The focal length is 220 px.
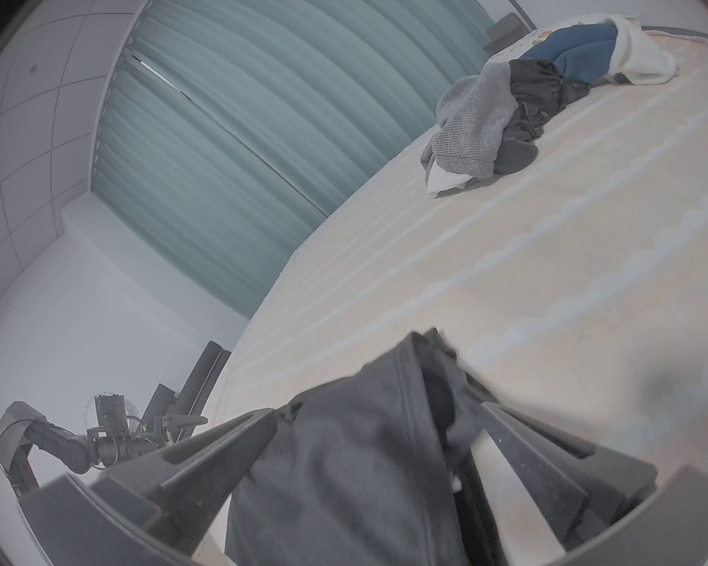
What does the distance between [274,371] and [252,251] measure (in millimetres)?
1740

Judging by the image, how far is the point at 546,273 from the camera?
120 mm

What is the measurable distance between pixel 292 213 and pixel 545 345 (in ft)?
5.71

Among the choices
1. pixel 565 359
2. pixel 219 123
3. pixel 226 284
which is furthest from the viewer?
pixel 226 284

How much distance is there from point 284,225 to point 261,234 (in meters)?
0.23

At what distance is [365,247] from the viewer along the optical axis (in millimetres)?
436

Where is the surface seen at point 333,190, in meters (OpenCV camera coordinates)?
(-0.148, -0.639, 1.490)

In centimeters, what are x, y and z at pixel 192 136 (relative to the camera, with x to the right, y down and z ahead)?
(-123.0, -111.2, 131.2)

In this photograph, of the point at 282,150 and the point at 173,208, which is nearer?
the point at 282,150

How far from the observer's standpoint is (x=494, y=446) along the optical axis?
0.08m

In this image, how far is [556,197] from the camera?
146mm

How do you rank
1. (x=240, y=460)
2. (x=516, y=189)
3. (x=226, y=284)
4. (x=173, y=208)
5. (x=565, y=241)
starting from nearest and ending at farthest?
(x=240, y=460)
(x=565, y=241)
(x=516, y=189)
(x=173, y=208)
(x=226, y=284)

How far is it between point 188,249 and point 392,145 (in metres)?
2.07

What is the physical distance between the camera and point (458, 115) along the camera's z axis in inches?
8.49

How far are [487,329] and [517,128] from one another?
0.27m

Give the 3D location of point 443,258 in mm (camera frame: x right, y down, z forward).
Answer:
(93, -27, 224)

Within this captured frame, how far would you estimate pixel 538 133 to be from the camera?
0.700 ft

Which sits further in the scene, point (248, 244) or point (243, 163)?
point (248, 244)

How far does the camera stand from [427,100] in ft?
3.50

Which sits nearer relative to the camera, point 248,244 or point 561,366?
point 561,366

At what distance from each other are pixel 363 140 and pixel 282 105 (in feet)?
1.89

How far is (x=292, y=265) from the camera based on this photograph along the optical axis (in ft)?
3.94

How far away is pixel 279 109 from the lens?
120.2 centimetres
